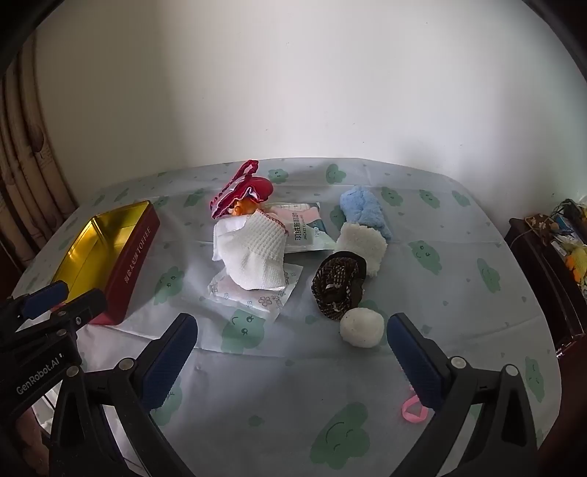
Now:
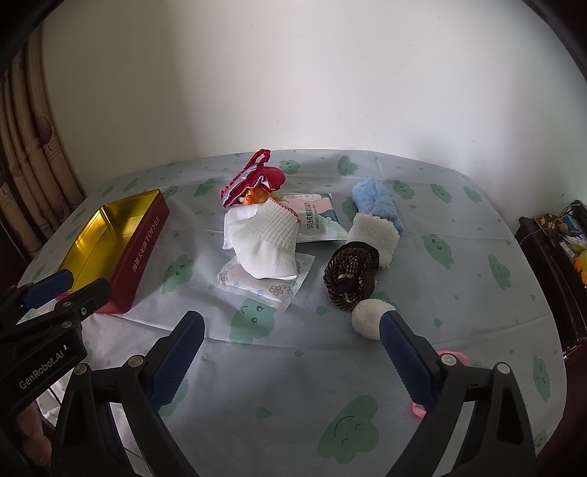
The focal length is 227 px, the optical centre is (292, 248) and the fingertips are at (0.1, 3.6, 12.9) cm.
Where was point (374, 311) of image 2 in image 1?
[362, 320]
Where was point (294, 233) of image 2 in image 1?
[282, 244]
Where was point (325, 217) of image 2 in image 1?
[313, 227]
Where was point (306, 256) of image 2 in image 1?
[294, 266]
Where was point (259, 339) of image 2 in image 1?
[249, 349]
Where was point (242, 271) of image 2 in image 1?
[232, 283]
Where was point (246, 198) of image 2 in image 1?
[235, 209]
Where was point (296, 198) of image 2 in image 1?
[284, 208]
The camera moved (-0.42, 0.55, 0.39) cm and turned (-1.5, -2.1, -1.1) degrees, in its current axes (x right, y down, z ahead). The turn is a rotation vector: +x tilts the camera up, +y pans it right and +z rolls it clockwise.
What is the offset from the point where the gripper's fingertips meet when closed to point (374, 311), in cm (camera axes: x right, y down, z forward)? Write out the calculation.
Same point in image 1: (362, 320)
Lens distortion: small
Without the rotation = (362, 320) rotated by (1.5, 2.1, 1.1) degrees = (369, 316)
Disparity in x = 369 - 374 = -5 px, too small to triangulate
Depth ≈ 19.0 cm
Right of the camera ≈ 7.5 cm
Down from the camera ≈ 5.7 cm
Offset = (right, down, depth) - fingertips = (7.5, 5.7, 19.0) - (0.1, 3.6, 12.9) = (7.4, 2.1, 6.1) cm
Would the fingertips close on that exact spot? no
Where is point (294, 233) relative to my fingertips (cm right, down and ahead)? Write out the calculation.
Same point in image 1: (282, 244)
Lens distortion: small
Without the rotation = (282, 244) rotated by (1.5, 2.1, 1.1) degrees = (290, 238)
Disparity in y = 238 - 233 = 5 px, too small to triangulate
Depth ≈ 25.1 cm
Right of the camera = (x - centre x) · depth / focal length = (294 - 292) · 25.1 / 227 = 0.2 cm
Down from the camera = (y - centre y) · depth / focal length = (233 - 248) · 25.1 / 227 = -1.7 cm
Offset = (right, down, depth) - fingertips = (0.2, -1.7, 25.1) - (0.1, 3.6, 12.9) = (0.1, -5.3, 12.2) cm
Would the fingertips close on that exact spot? no
